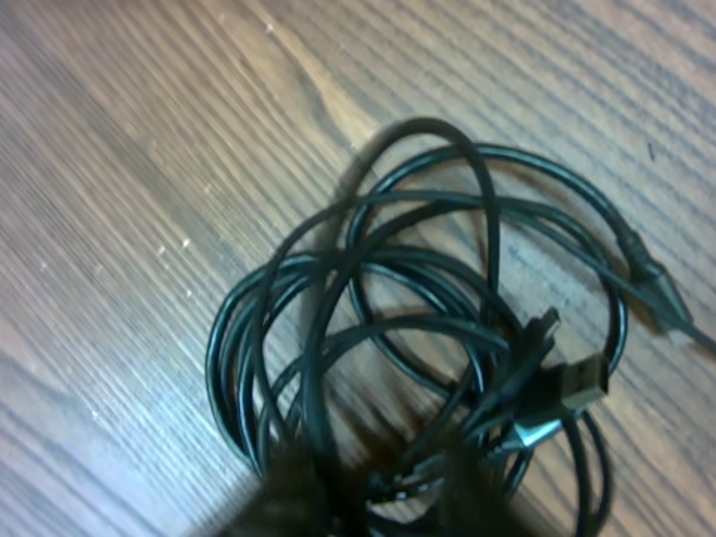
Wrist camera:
Prompt: Given pixel (403, 218) and the metal-tipped plug at pixel (583, 385), return the one closer to the camera.
Response: metal-tipped plug at pixel (583, 385)

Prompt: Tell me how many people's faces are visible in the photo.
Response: There are none.

Prompt: Tell me how far into the scene pixel (691, 88) sits, measured from the camera. Measure in m. Leave out the unit.
Response: 0.159

Prompt: Please verify whether the lens is less than 0.16 metres from pixel (64, 263). (yes/no)
Response: No

Prompt: Do you think pixel (66, 290) or pixel (281, 481) is closer to the camera?
Response: pixel (281, 481)

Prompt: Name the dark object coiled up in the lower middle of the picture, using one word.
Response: Cable

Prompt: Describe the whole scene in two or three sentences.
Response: A loosely coiled tangle of black cables with several connectors lies on a brown surface with a streaked wood grain. The view is from above and somewhat blurry, with dark, out-of-focus shapes along the bottom edge. Small bright specks of reflected light show on the surface.

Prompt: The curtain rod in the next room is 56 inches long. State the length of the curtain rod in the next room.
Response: The curtain rod is 56 inches long.

